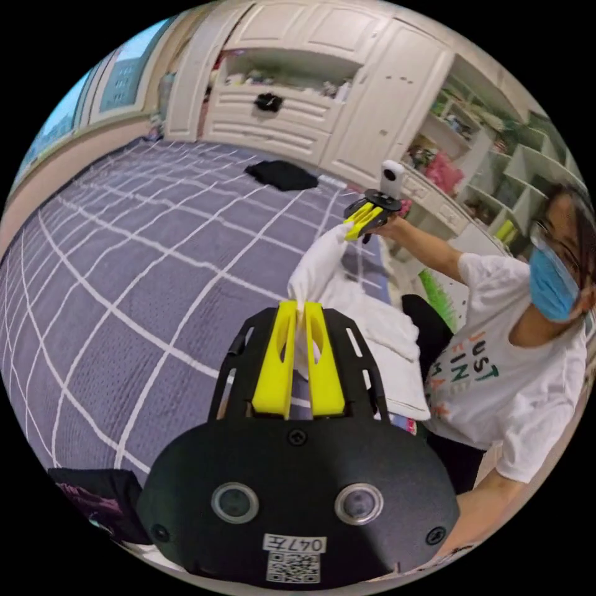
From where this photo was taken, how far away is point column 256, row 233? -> Approximately 54.4 cm.
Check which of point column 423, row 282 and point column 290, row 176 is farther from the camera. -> Point column 423, row 282.
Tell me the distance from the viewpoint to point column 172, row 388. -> Approximately 22.6 cm.
